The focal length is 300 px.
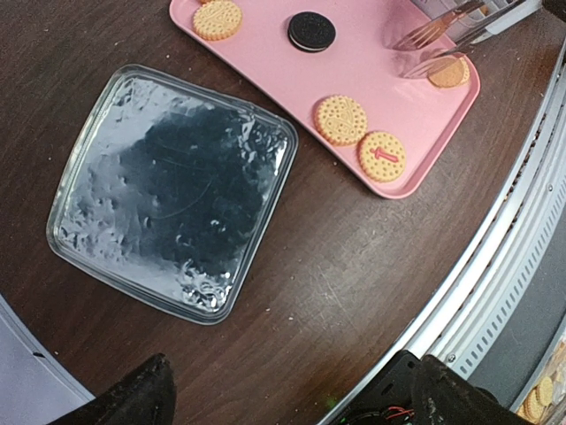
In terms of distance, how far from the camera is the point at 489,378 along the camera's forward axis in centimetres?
29.1

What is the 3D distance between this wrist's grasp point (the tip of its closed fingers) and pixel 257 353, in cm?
17.0

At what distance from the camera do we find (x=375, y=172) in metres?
0.258

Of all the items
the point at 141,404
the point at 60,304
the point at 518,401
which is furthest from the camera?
the point at 518,401

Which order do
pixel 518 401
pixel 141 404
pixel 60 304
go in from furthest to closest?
1. pixel 518 401
2. pixel 60 304
3. pixel 141 404

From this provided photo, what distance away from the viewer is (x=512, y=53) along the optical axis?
0.312 m

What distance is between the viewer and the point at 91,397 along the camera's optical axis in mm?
219

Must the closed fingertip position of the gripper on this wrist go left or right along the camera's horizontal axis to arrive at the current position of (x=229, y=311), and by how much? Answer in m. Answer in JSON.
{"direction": "left", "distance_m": 0.054}

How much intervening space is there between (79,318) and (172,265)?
11.3 cm

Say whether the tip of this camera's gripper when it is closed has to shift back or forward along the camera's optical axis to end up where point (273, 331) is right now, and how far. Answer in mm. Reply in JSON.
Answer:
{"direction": "forward", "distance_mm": 157}

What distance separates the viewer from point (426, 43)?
0.275m

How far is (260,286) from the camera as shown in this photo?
0.817ft

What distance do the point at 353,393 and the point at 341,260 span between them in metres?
0.140

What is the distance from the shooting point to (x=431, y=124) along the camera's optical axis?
27.6cm

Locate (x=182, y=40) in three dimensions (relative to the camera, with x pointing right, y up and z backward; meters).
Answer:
(-0.105, 0.174, -0.238)

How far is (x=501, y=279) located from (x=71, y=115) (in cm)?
50.1

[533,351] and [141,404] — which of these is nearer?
[141,404]

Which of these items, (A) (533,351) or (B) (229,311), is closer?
(B) (229,311)

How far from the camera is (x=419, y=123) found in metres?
0.274

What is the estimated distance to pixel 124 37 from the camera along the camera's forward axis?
0.227 m

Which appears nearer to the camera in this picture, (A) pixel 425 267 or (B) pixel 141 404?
(B) pixel 141 404

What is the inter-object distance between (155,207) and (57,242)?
0.105 m

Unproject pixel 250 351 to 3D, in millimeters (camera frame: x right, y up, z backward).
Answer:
(-36, -115, -247)

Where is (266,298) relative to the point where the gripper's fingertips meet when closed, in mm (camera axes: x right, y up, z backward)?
(-22, -13, -157)

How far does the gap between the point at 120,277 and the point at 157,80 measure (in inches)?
7.04

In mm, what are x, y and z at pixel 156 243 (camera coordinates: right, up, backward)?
(-113, -18, -232)

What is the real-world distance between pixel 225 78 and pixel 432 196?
0.231m
